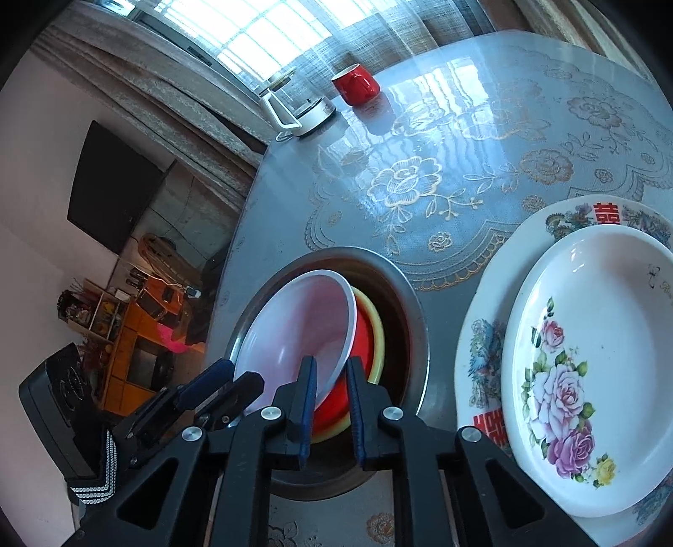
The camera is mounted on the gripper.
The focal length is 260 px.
the point at 401,202 minus the point at 359,362 depth (mm) = 131
the larger patterned plate at 483,337 distance from the point at 138,331 (mm) = 2844
estimated 3D distance, the yellow bowl at 377,332 to the point at 147,322 (mm) = 2796
the point at 359,362 ↔ the point at 332,389 distance (mm) = 19
camera depth of the yellow bowl at 377,332 (mm) = 132
distance camera to the point at 138,331 (mm) = 2073
the larger patterned plate at 483,337/the point at 502,144 farther from lens = point at 502,144
